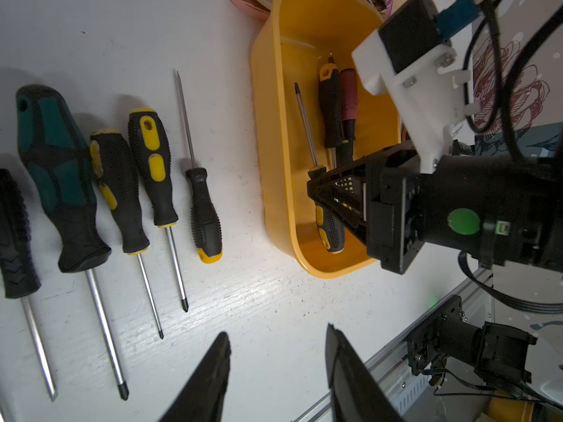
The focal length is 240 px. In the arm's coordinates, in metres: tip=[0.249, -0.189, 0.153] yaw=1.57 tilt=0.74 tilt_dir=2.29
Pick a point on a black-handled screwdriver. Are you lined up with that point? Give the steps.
Black-handled screwdriver: pixel (18, 274)
Where the gripper would land if it went straight down: (189, 267)
Error right in the image ≈ -0.102 m
Error up in the image ≈ 0.013 m (as if seen from straight overhead; perspective puts the point's pixel below the landing spot)
Image right, in the arm's axes = (cos(yaw), sin(yaw)) = (cos(1.57), sin(1.57)) = (0.001, 1.000)
Image up, in the arm's axes = (-sin(yaw), cos(yaw)) = (-1.000, 0.001)
Move = error right × image right + error up × image up = -0.102 × (0.001, 1.000) + 0.013 × (-1.000, 0.001) = (-0.013, -0.102) m
New position = tip + move = (0.249, -0.189) + (-0.013, -0.102) = (0.236, -0.291) m
Distance to move = √((-0.013)² + (-0.102)²) = 0.103 m
Lined up (within 0.02 m)? 0.103 ≥ 0.02, so no
